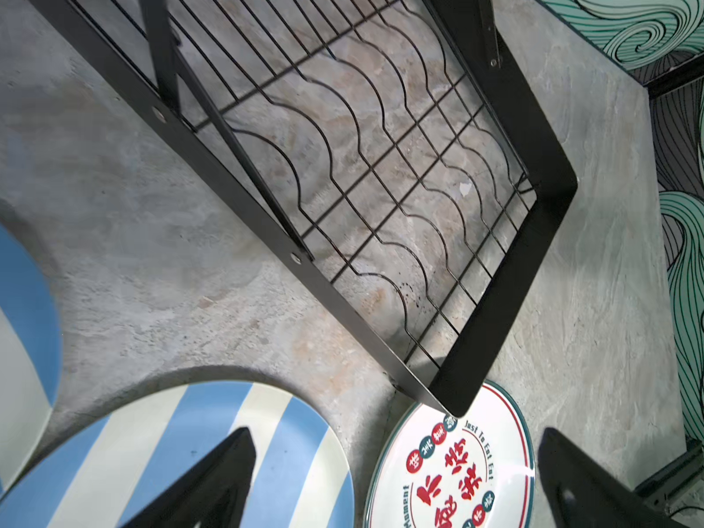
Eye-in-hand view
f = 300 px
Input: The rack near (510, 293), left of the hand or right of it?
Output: Pretty sure it's right.
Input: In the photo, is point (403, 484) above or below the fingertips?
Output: In the photo, point (403, 484) is below the fingertips.
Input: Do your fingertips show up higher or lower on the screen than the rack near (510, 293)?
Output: In the photo, the fingertips appear lower than the rack near (510, 293).
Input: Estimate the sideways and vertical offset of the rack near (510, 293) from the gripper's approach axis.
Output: The gripper should go 4.1 in right and 2.1 in down.
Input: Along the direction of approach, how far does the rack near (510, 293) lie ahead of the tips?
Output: Approx. 6.7 in.
